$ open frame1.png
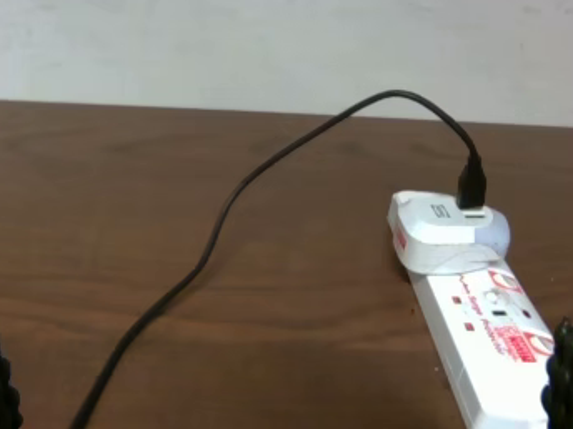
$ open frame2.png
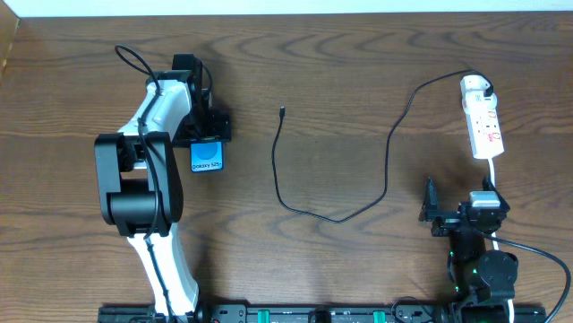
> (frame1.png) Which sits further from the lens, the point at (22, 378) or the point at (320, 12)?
the point at (320, 12)
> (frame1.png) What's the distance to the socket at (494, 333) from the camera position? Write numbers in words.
three hundred eight millimetres
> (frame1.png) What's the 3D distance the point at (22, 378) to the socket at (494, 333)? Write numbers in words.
two hundred sixty-one millimetres
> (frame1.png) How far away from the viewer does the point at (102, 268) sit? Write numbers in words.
three hundred seventy-three millimetres
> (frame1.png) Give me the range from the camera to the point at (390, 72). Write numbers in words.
five hundred ninety-six millimetres
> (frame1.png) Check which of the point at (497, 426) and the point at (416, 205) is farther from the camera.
the point at (416, 205)
